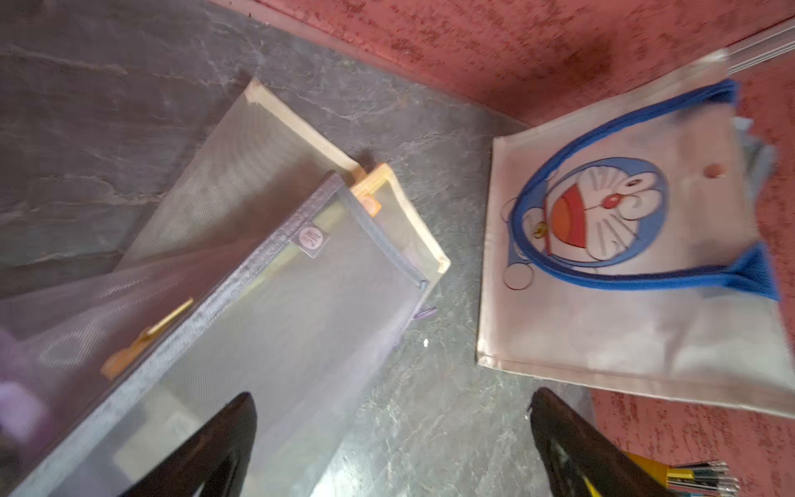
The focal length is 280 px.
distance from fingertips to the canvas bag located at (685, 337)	26.0 cm
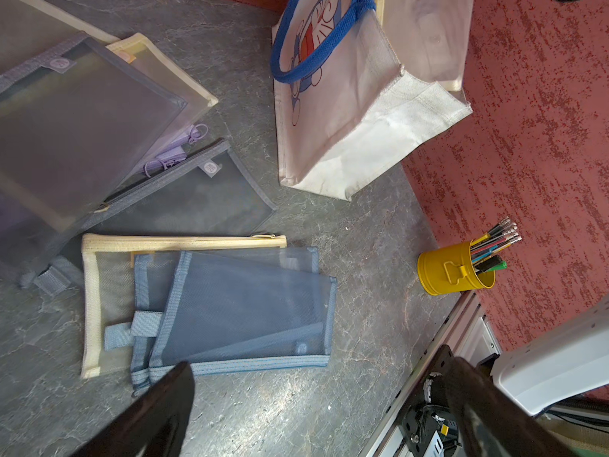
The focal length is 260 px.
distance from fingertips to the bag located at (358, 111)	26.7 cm
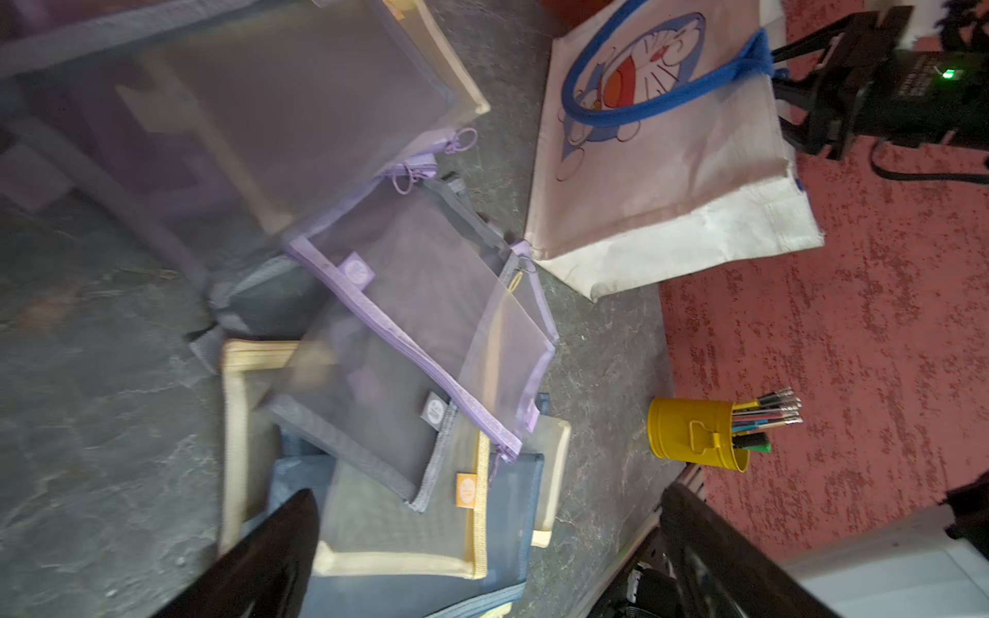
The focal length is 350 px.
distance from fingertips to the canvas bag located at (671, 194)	28.9 cm
